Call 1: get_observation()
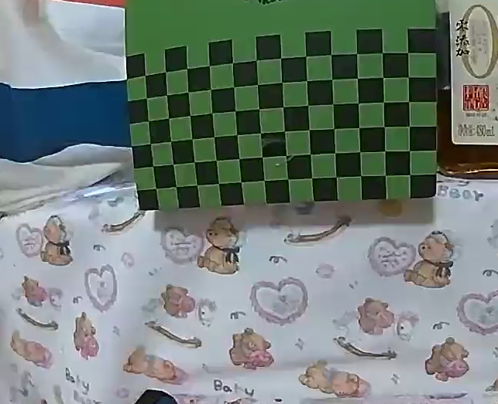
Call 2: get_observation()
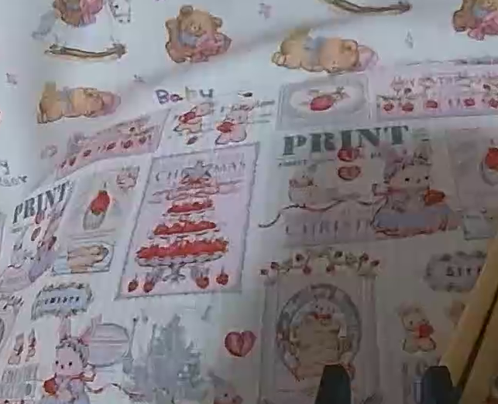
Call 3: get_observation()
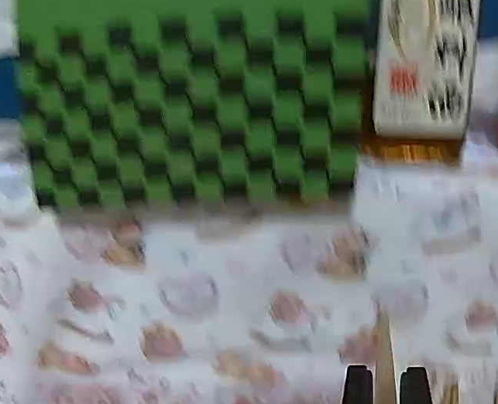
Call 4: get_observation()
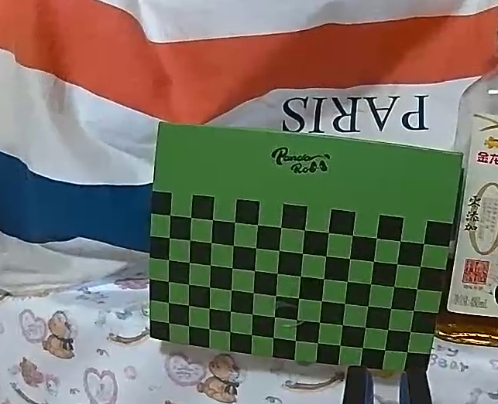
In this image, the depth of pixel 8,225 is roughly 352 mm.
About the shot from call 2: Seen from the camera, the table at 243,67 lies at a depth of 226 mm.
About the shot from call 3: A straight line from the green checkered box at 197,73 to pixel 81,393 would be 235 mm long.
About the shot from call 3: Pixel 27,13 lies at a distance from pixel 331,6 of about 148 mm.
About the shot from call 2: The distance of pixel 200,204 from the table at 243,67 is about 73 mm.
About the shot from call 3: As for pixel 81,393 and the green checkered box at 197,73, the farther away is pixel 81,393.
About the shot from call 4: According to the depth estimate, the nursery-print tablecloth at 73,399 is 336 mm from the camera.
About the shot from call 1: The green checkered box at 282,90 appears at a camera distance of 249 mm.
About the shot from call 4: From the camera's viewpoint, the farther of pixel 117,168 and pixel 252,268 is pixel 117,168.
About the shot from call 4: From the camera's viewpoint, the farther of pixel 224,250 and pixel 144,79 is pixel 144,79.
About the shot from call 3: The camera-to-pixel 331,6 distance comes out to 200 mm.
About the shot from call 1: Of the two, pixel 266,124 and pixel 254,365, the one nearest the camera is pixel 266,124.
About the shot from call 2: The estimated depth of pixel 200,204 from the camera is 199 mm.
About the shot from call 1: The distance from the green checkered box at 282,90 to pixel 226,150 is 45 mm.
